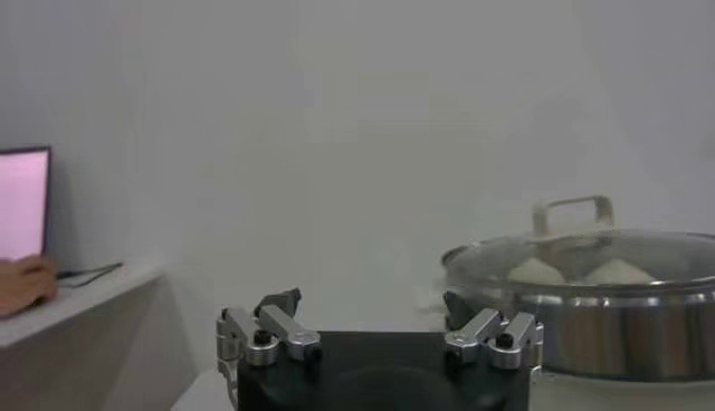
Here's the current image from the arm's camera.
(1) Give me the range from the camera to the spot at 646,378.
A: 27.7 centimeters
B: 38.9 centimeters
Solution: A
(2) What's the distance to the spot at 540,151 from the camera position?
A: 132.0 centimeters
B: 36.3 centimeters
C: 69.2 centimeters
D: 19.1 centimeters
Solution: C
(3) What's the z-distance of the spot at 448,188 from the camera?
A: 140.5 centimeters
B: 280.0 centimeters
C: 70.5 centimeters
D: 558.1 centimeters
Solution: C
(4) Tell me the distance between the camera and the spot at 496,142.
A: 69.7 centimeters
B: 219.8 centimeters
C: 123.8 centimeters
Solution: A
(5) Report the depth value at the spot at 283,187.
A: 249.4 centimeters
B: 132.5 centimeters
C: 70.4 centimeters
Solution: C
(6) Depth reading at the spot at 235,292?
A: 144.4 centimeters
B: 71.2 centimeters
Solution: B
